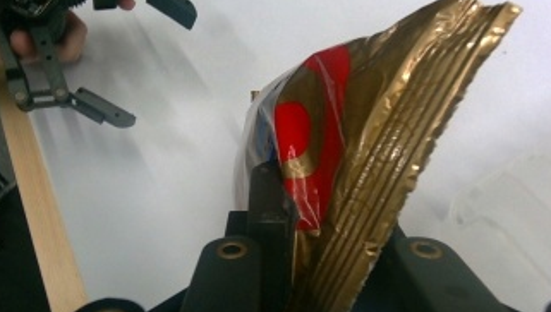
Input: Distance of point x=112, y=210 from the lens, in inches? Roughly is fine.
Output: 11 in.
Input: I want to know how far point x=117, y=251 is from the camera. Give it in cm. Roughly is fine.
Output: 26 cm.
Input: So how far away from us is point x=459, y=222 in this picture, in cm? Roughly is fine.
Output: 25 cm.
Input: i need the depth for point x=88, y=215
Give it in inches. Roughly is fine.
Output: 11 in.
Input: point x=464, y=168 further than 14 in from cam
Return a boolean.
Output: False
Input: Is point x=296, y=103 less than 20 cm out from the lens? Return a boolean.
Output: True
